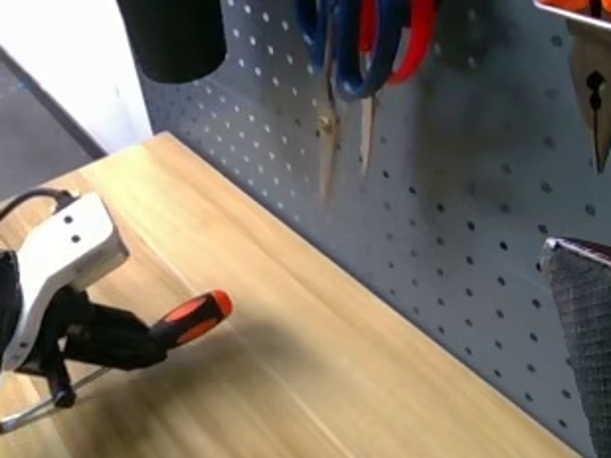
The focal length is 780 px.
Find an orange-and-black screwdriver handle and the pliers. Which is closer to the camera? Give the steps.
Orange-and-black screwdriver handle: at (192, 318), depth ~ 52.3 cm
Pliers: at (606, 6), depth ~ 24.4 cm
Comparison: 24.4 < 52.3
Closer: pliers
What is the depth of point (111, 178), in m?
0.760
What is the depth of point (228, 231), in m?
0.660
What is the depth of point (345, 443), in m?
0.465
